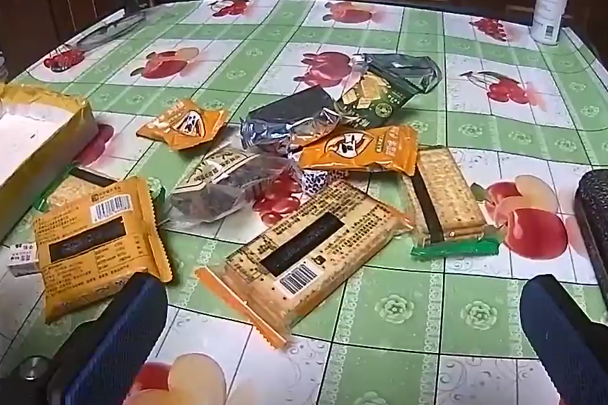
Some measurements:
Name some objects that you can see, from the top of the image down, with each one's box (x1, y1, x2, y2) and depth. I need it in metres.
1. orange snack package: [137, 98, 228, 150]; 0.360 m
2. orange snack package: [299, 125, 418, 176]; 0.314 m
3. clear plastic snack bag: [163, 146, 299, 226]; 0.276 m
4. cracker package: [403, 148, 498, 257]; 0.271 m
5. cracker package: [34, 166, 114, 212]; 0.295 m
6. cracker package: [34, 176, 173, 322]; 0.233 m
7. cracker package: [196, 180, 408, 348]; 0.234 m
8. small white box: [7, 242, 40, 276]; 0.236 m

